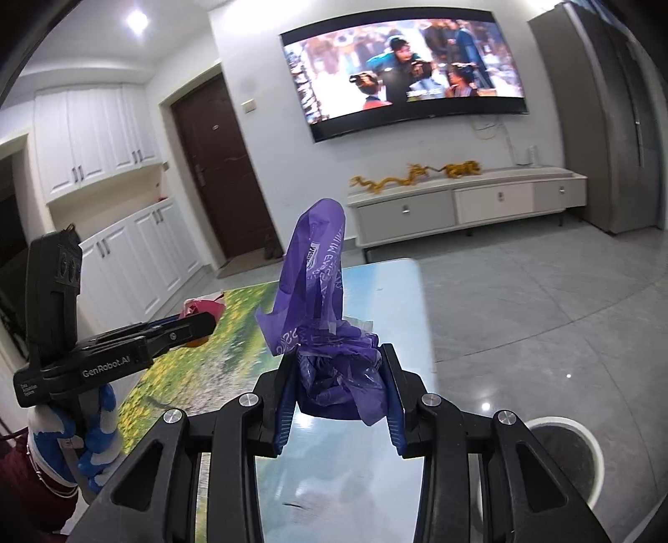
Estimate how far from the lens point x=480, y=201 is. [metres] A rough figure will do. Answer: 1.3
How long would a straight line from point x=443, y=281 to point x=406, y=209 be, in metres? A rough figure will do. Answer: 0.5
Point x=443, y=281 — depth, in metres? A rough figure will do. Answer: 1.2
Depth reading at point x=406, y=209, in metres? A rough figure will do. Answer: 1.4
